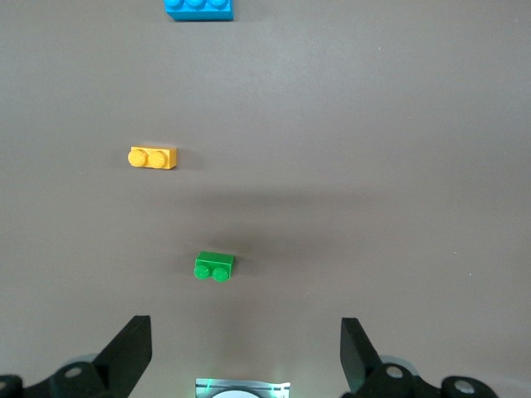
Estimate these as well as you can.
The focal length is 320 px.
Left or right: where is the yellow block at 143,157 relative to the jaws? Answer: left
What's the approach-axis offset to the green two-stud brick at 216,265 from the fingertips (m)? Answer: 0.374
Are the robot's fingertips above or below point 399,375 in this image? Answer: above
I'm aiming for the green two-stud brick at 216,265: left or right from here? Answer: left
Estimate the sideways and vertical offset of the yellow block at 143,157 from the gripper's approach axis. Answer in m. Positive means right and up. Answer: -0.185, 0.103
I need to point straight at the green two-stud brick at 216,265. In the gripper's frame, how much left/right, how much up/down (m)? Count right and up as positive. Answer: -0.077, -0.078
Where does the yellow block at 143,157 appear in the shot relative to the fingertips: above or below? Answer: above
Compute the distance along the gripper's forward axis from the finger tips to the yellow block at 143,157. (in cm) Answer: 34.5
